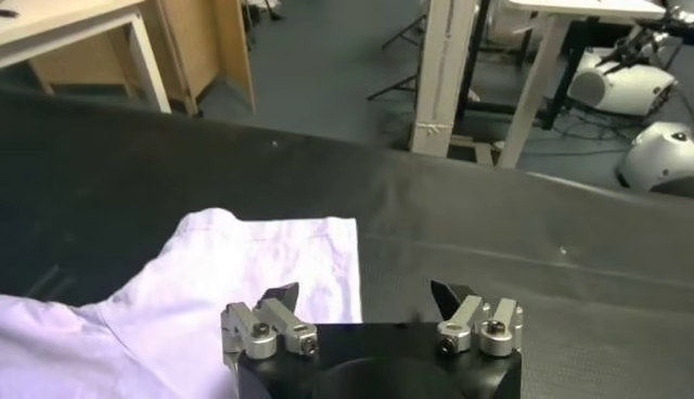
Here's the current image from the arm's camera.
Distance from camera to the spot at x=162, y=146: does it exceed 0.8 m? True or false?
false
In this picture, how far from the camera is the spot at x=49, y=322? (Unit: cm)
20.7 cm
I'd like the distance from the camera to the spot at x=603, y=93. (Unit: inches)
81.3 in
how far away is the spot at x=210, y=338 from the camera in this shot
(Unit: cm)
21.8 cm
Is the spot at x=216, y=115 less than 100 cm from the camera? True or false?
false
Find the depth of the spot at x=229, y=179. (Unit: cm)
34.1 cm
